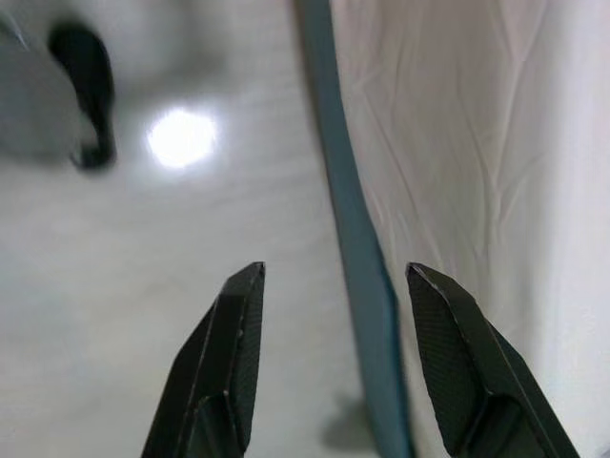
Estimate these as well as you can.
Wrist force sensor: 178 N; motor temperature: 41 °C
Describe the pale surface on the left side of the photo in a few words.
Smooth, shiny and light grey
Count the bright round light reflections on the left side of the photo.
Just one
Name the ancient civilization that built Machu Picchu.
Machu Picchu was built by the Inca civilization.
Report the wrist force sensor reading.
178 N
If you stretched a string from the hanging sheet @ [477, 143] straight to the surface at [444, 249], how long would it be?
The distance is about 110 mm.
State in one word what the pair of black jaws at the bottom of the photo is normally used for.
Gripping
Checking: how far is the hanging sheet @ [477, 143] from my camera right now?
That's 278 mm.
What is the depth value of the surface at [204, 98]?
I'd say 576 mm.
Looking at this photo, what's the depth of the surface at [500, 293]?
Maybe 315 mm.
